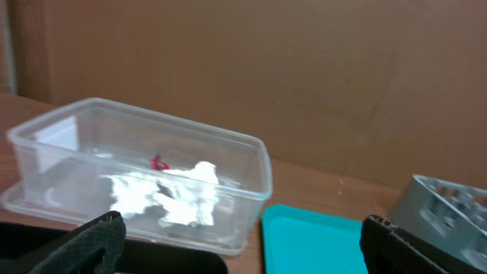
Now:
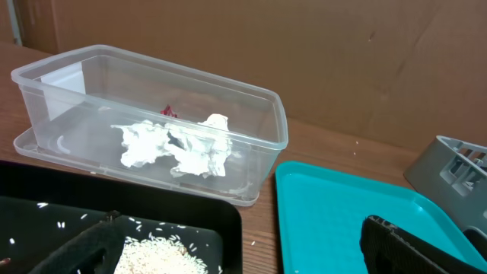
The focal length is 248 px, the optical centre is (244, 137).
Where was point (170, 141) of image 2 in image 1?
[158, 191]
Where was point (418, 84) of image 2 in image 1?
[393, 126]
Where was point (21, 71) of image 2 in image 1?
[18, 130]
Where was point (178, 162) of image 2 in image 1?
[167, 212]
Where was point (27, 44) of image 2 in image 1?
[22, 92]
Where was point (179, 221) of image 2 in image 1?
[167, 272]
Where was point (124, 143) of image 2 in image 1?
[113, 194]
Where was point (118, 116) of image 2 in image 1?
[107, 170]
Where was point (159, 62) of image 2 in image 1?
[150, 112]
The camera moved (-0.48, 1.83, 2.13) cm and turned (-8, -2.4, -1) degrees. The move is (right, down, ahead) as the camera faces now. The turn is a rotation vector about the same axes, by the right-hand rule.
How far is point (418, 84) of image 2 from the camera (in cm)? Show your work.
In image 1: (393, 126)
Lens distortion: small
With the camera's turn undone = (393, 126) rotated by (8, 2.4, 1) degrees = (411, 93)
Shift in y = 93 − 84 = 9 px, too small to triangulate
Estimated depth ≈ 60.1 cm
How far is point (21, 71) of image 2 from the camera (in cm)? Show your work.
In image 1: (18, 130)
Lens distortion: small
With the camera's turn undone = (18, 130) rotated by (8, 2.4, 1) degrees = (34, 92)
Shift in y = 92 − 71 = 21 px
Pixels from centre = 92 − 137 = -45 px
Depth = (focal length × move down − pixels from centre × move ahead) / shift = (248 × 1.83 − (-45) × 2.13) / 21 = (453.84 − (-95.85)) / 21 = 549.69 / 21 = 26.2 cm
